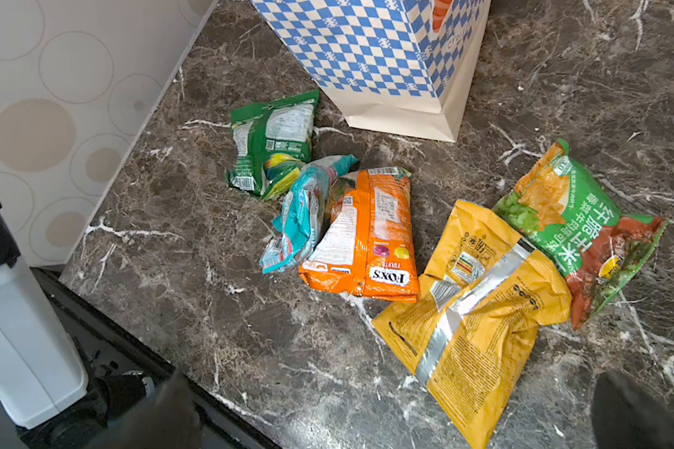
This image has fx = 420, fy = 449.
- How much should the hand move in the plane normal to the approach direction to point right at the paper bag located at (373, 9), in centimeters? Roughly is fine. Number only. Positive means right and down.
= (-2, -4)
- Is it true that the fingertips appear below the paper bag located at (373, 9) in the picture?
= yes
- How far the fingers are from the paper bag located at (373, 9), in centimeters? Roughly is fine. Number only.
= 30
